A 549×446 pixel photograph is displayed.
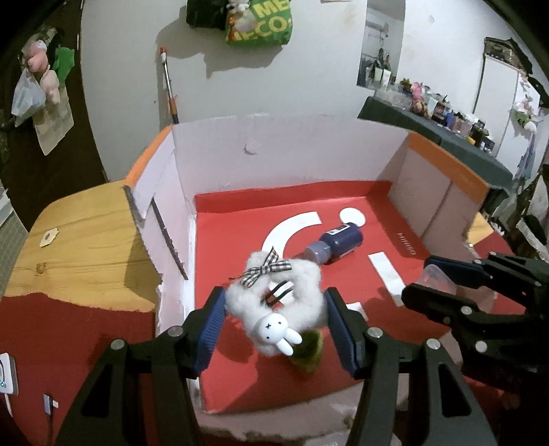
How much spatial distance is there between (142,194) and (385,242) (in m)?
0.217

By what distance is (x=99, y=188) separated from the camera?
0.895ft

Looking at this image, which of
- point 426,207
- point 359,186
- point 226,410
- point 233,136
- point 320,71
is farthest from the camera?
point 320,71

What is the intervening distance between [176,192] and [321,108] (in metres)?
1.195

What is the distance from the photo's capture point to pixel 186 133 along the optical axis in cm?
15.3

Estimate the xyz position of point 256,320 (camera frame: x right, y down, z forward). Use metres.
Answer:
(-0.008, 0.038, 0.092)

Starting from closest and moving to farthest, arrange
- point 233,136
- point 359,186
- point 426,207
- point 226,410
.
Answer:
point 226,410 < point 233,136 < point 426,207 < point 359,186

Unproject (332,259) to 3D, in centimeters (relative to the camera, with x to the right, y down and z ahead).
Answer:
(5.0, 1.8, 17.6)

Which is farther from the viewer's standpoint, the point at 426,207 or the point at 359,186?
the point at 359,186

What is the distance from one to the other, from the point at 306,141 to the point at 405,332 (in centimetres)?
19.5

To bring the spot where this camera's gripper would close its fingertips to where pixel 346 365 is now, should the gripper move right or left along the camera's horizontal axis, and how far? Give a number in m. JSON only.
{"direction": "right", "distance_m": 0.028}

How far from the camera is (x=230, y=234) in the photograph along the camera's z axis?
0.656ft

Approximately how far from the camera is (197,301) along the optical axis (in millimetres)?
151

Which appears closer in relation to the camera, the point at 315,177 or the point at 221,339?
the point at 221,339

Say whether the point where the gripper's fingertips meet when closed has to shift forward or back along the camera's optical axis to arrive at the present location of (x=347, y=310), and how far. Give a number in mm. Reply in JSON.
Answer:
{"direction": "back", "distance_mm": 43}

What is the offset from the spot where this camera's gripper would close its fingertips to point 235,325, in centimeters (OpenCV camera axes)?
(-2.7, 2.7, 0.8)

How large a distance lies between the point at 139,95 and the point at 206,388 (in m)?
1.353

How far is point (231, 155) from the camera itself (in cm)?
18.1

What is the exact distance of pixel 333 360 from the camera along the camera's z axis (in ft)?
0.398

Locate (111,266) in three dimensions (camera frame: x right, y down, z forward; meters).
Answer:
(-0.172, 0.030, 0.171)

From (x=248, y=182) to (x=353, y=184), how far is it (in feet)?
0.410

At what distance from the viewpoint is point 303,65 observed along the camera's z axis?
836mm

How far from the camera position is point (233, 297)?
102mm

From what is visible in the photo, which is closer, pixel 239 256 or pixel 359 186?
pixel 239 256

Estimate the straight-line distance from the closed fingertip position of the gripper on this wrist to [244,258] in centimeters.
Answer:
6.0

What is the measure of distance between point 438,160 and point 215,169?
0.755 ft

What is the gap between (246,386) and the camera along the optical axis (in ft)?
0.353
